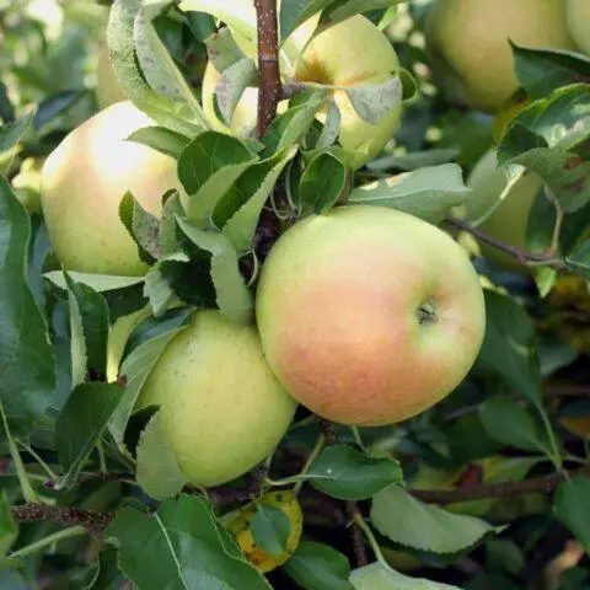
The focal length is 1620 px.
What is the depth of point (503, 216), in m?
0.76
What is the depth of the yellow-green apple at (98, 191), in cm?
57.2
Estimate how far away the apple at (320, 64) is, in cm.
57.3
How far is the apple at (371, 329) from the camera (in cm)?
51.6
